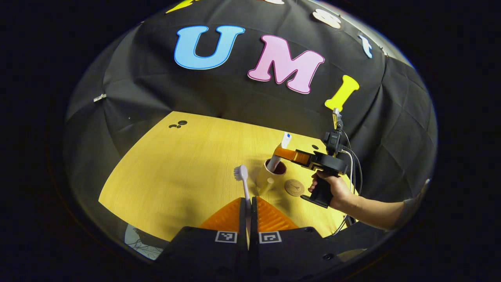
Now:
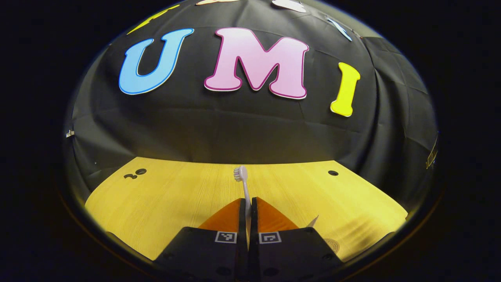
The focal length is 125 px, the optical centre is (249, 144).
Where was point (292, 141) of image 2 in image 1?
[292, 118]
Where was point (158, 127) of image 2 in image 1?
[205, 93]
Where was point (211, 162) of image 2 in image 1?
[236, 121]
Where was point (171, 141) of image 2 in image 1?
[212, 104]
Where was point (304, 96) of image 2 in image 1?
[308, 92]
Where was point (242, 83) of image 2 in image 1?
[271, 77]
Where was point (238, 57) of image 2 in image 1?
[272, 60]
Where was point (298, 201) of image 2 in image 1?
hidden
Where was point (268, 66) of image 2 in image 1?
[290, 70]
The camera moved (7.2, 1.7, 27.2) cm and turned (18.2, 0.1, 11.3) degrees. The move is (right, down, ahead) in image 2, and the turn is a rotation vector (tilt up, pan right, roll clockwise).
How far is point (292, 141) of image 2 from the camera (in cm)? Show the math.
In image 1: (292, 118)
Lens distortion: too large to triangulate
Depth by eye ≈ 49.0 cm
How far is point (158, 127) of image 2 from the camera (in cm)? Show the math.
In image 1: (205, 93)
Lens distortion: too large to triangulate
Depth by eye ≈ 39.0 cm
